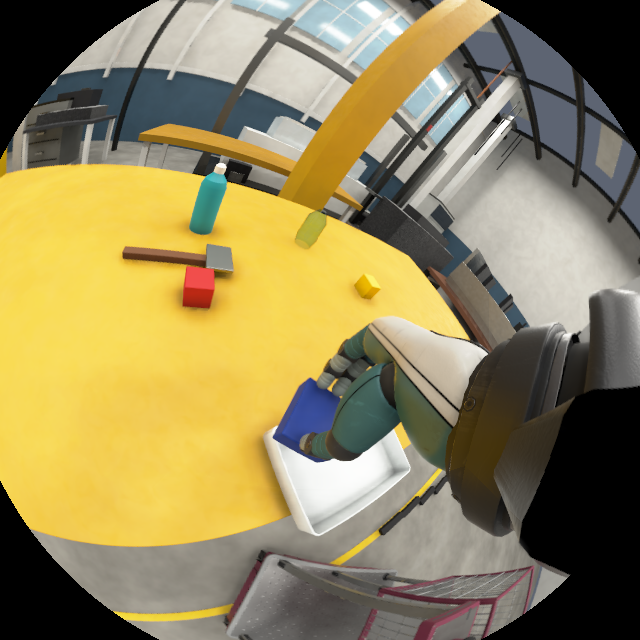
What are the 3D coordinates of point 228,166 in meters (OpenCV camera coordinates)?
(-1.204, -2.020, 2.158)

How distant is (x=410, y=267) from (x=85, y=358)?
5.398 feet

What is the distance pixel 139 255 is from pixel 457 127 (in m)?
4.805

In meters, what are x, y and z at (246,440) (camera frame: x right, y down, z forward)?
(-0.101, 0.165, 0.252)

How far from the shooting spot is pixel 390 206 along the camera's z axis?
10.385 feet

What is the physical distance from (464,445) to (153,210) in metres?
0.697

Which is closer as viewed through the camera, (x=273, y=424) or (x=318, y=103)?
(x=273, y=424)

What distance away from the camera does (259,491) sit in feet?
0.694

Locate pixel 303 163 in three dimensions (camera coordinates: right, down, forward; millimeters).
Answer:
(-124, -1180, 1327)

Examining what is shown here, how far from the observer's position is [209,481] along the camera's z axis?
0.188 metres

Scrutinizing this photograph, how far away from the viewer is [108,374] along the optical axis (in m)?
0.185

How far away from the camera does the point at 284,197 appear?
4.961ft

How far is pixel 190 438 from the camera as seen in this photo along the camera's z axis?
0.211 metres

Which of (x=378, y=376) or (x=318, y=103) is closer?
(x=378, y=376)

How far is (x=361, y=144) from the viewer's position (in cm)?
116.8

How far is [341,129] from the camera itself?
1038 mm

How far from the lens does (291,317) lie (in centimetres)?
45.4

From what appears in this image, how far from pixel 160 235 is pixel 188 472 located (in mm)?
480

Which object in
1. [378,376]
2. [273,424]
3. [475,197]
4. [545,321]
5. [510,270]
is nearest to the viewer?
[378,376]

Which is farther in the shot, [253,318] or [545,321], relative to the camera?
[545,321]

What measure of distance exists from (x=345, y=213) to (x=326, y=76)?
4162 millimetres

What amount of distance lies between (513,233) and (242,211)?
7755 millimetres

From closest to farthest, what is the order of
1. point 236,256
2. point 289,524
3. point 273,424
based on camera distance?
1. point 273,424
2. point 236,256
3. point 289,524
